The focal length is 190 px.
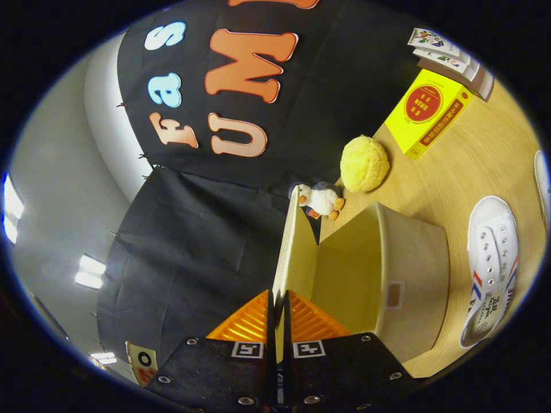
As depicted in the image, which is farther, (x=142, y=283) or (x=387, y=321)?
(x=142, y=283)

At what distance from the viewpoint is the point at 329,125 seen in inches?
27.07

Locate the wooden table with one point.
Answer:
[454, 172]

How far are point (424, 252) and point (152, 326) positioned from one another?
127.5 cm

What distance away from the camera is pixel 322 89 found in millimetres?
535

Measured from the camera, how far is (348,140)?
72.6 cm

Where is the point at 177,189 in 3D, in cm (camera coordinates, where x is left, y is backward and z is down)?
(67.7, -117.1, -13.9)

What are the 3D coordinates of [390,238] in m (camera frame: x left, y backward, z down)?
(-0.127, -0.178, 0.040)

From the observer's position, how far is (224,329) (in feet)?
0.268

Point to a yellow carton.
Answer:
(427, 112)

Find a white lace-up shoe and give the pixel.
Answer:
(492, 264)

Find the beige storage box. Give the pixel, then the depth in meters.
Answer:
(409, 275), 0.156 meters

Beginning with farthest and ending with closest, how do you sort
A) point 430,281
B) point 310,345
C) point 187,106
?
point 187,106, point 430,281, point 310,345

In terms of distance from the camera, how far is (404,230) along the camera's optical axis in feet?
0.630

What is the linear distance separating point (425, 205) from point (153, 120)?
1283 mm

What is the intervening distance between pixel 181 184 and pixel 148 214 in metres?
0.326

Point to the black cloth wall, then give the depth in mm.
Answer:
(190, 258), 969 mm

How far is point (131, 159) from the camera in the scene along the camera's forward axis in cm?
138.4

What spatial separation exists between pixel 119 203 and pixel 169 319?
7.076 feet

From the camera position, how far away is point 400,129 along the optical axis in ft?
1.200

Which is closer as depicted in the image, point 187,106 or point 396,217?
point 396,217

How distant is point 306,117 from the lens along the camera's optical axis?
679 mm

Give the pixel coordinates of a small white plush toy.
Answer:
[321,199]
